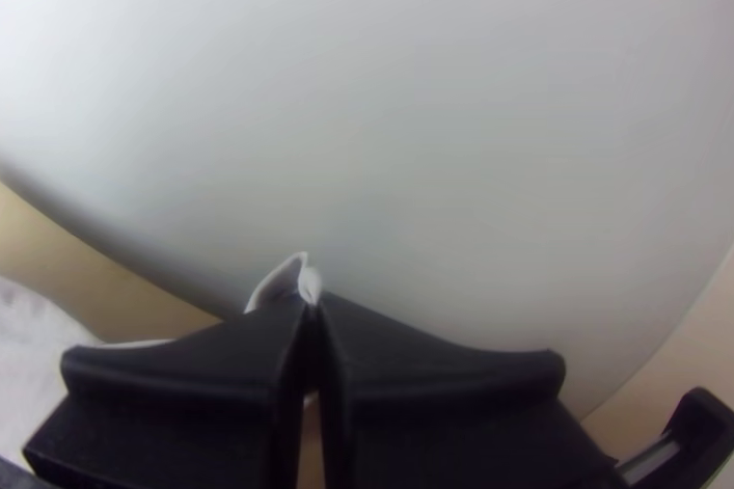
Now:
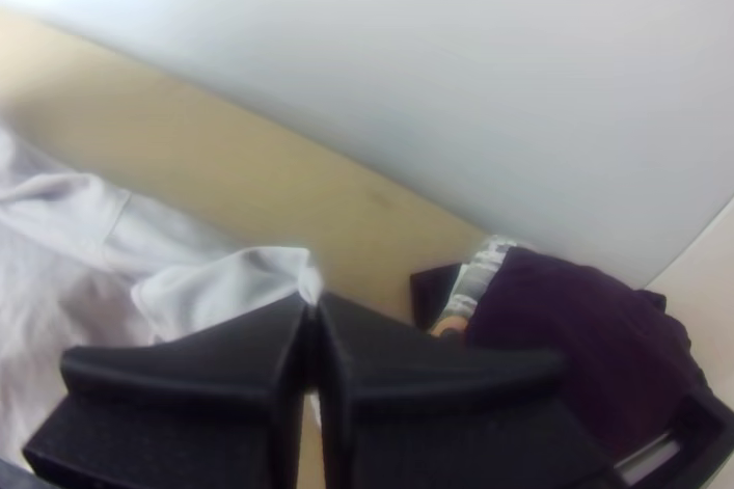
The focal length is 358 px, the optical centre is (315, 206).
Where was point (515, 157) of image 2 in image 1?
[471, 316]
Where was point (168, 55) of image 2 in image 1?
[117, 223]
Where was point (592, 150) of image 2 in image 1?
[553, 293]
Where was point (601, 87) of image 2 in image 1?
[562, 234]
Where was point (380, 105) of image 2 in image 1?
[328, 284]
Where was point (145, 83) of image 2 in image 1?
[92, 275]
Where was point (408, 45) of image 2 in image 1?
[351, 226]
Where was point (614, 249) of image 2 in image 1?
[584, 367]
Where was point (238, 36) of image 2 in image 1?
[180, 215]
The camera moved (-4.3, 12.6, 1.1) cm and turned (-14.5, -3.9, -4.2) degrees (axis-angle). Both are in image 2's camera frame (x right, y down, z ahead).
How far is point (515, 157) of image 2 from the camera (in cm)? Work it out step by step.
Same point in image 1: (471, 316)
Lens distortion: too large to triangulate
Depth ~ 45.1 cm
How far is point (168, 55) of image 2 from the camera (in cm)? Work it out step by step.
Same point in image 1: (117, 223)
Lens distortion: too large to triangulate
Depth ~ 53.4 cm
